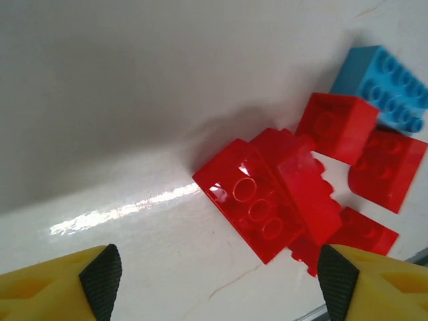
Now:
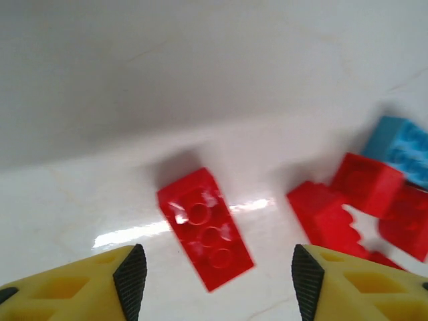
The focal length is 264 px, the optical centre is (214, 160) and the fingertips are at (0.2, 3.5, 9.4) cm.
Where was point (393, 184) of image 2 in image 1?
[367, 124]
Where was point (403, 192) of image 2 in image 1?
[375, 137]
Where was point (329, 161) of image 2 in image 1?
[293, 104]
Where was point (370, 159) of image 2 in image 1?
[341, 96]
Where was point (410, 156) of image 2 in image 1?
[385, 92]
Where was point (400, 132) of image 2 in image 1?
[374, 61]
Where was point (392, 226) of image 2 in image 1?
[364, 175]
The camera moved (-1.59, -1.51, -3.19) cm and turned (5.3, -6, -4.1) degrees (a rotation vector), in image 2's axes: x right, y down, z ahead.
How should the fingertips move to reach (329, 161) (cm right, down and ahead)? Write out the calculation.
Match in image 1: (293, 104)
Lens distortion: small
With the camera's turn undone = (293, 104) rotated by (-5.3, 6, 4.1) degrees = (326, 134)
Shift in y = 134 − 161 = -27 px
Pixels from centre = 134 − 160 = -26 px
Depth = (focal length × move down − pixels from centre × move ahead) ÷ shift = (264 × (-1.51) − (-26) × (-3.19)) ÷ (-27) = (-398.64 − 82.94) ÷ (-27) = -481.58 ÷ (-27) = 17.8 cm
Right of the camera = (x − centre x) × depth ÷ focal length = (329 − 214) × 17.8 ÷ 264 = 7.8 cm
Down from the camera = (y − centre y) × depth ÷ focal length = (161 − 160) × 17.8 ÷ 264 = 0.1 cm
From the fingertips = (right, down, depth) − fingertips = (7.8, 0.1, 17.8) − (0.2, 3.5, 9.4) = (7.6, -3.4, 8.4) cm
Between the fingers? no
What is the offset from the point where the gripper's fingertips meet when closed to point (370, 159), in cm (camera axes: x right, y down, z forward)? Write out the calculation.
Match in image 1: (341, 96)
Lens distortion: small
With the camera's turn undone = (341, 96) rotated by (-5.3, 6, 4.1) degrees = (378, 129)
Shift in y = 129 − 159 = -30 px
Pixels from centre = 129 − 160 = -31 px
Depth = (focal length × move down − pixels from centre × move ahead) ÷ shift = (264 × (-1.51) − (-31) × (-3.19)) ÷ (-30) = (-398.64 − 98.89) ÷ (-30) = -497.53 ÷ (-30) = 16.6 cm
Right of the camera ≈ 10.0 cm
Down from the camera ≈ 0.0 cm
From the fingertips = (right, down, depth) − fingertips = (10.0, 0.0, 16.6) − (0.2, 3.5, 9.4) = (9.8, -3.5, 7.2) cm
Between the fingers? no
